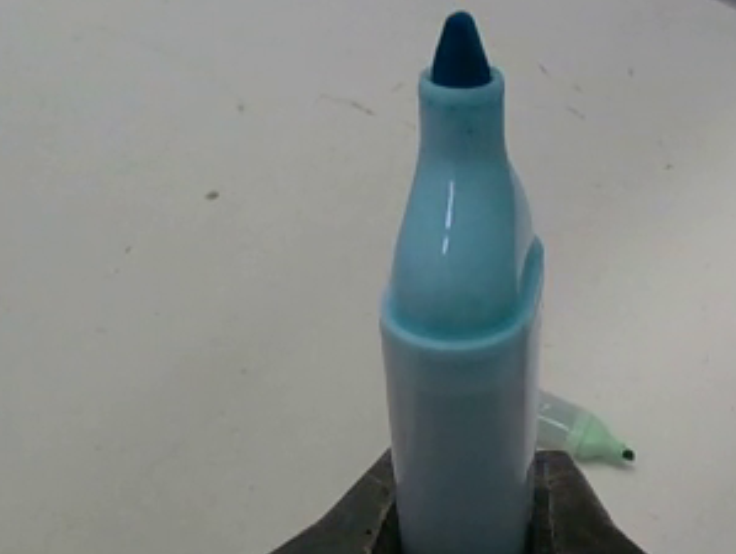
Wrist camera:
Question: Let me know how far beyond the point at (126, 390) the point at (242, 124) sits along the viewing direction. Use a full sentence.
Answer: Depth-wise, the point at (242, 124) exceeds the point at (126, 390) by 12.4 centimeters.

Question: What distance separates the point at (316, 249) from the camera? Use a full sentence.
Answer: The camera is separated from the point at (316, 249) by 52.0 centimeters.

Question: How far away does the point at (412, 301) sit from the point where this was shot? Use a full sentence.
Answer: The estimated depth of the point at (412, 301) from the camera is 8.5 centimeters.

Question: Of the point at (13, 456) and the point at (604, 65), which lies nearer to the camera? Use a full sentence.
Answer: Between the point at (13, 456) and the point at (604, 65), the lens is nearest to the point at (13, 456).

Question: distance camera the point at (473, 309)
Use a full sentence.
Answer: The point at (473, 309) appears at a camera distance of 8.4 centimeters.

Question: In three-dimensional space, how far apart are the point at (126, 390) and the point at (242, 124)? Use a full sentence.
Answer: The Euclidean distance from the point at (126, 390) to the point at (242, 124) measures 19.0 centimeters.

